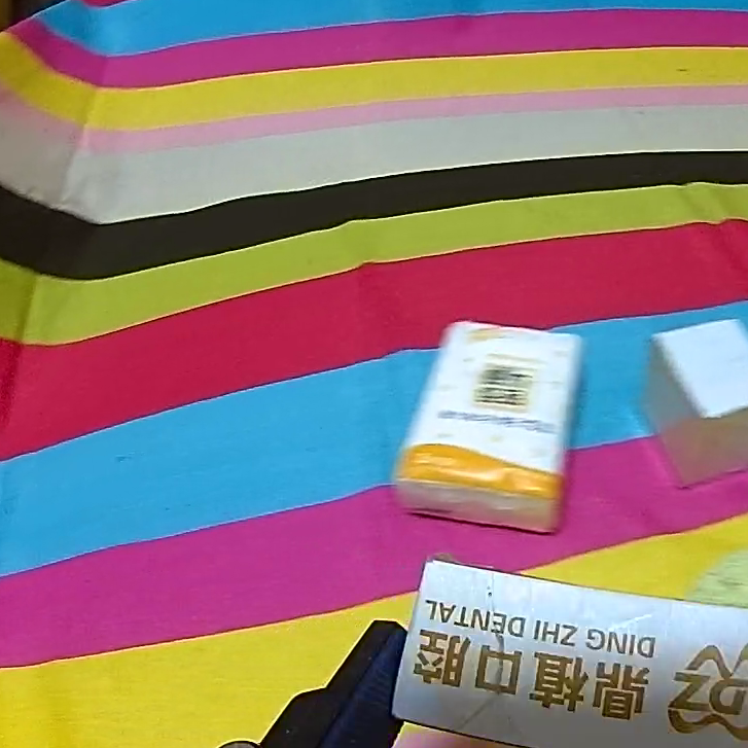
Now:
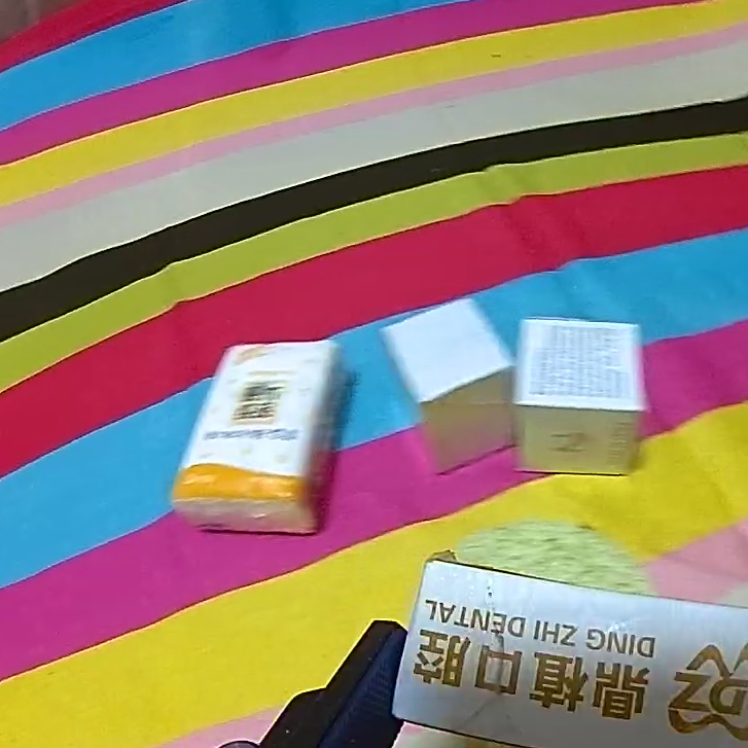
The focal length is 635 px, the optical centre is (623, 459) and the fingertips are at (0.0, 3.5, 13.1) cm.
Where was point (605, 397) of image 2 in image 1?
out of view
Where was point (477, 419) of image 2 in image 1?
[735, 440]
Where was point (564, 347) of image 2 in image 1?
out of view
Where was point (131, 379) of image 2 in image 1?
[311, 335]
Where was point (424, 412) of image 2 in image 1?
[674, 424]
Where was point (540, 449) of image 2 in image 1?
out of view
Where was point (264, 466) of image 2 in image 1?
[518, 457]
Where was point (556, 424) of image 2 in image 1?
out of view
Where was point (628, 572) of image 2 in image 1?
out of view
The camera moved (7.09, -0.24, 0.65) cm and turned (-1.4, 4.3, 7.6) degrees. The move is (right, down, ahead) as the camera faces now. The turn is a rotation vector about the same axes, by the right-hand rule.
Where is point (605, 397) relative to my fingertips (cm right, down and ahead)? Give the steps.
In image 1: out of view, so can't triangulate
Depth ≈ 20.1 cm
Right of the camera = (x - centre x) × depth / focal length = (605 - 623) × 20.1 / 635 = -0.6 cm
Down from the camera = (y - centre y) × depth / focal length = (397 - 459) × 20.1 / 635 = -2.0 cm
Offset = (right, down, depth) - fingertips = (-0.6, -2.0, 20.1) - (0.0, 3.5, 13.1) = (-0.6, -5.5, 7.0) cm
Would the fingertips close on that exact spot? no
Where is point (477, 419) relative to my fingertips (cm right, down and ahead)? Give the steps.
In image 1: (735, 440)
Lens distortion: small
Without the rotation = (735, 440) rotated by (1.4, -4.3, -7.6) degrees = (682, 413)
Shift in x = 682 - 477 = 205 px
Pixels from centre = 682 - 623 = 59 px
Depth = (focal length × move right - pixels from centre × move ahead) / shift = (635 × 7.09 - 59 × 0.65) / 205 = (4502.15 - 38.35) / 205 = 4463.8 / 205 = 21.8 cm
Right of the camera = (x - centre x) × depth / focal length = (477 - 623) × 21.8 / 635 = -5.0 cm
Down from the camera = (y - centre y) × depth / focal length = (419 - 459) × 21.8 / 635 = -1.4 cm
Offset = (right, down, depth) - fingertips = (-5.0, -1.4, 21.8) - (0.0, 3.5, 13.1) = (-5.0, -4.9, 8.7) cm
Would the fingertips close on that exact spot? no
